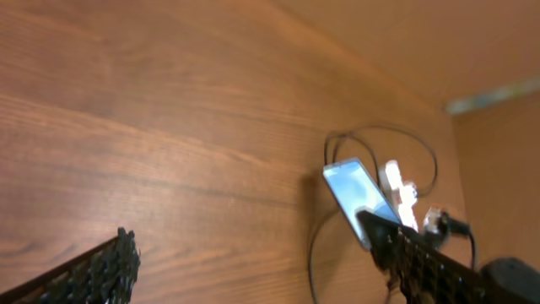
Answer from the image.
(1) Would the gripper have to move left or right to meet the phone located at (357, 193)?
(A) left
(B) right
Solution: B
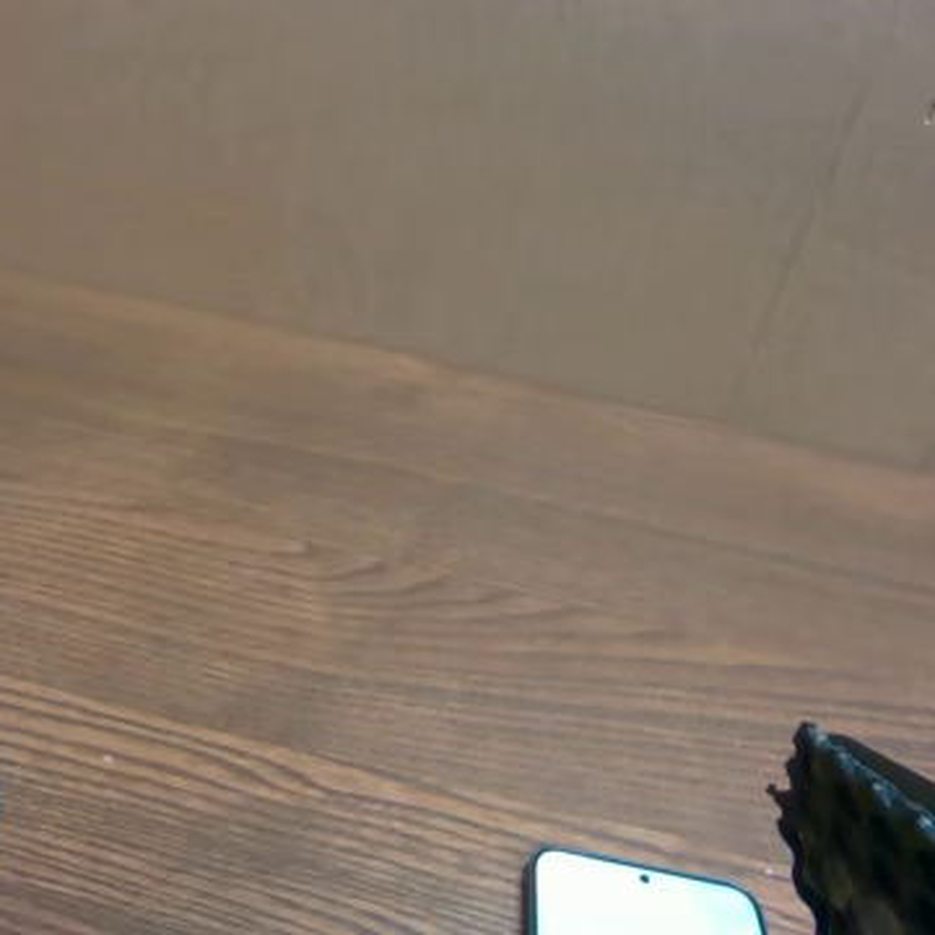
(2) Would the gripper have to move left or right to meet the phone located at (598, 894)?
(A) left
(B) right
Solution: B
